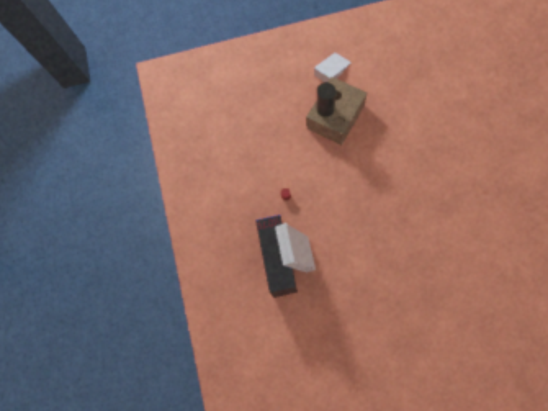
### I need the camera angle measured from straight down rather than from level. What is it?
20°

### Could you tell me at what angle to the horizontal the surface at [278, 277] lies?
0°

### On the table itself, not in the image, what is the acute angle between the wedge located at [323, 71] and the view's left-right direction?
51°

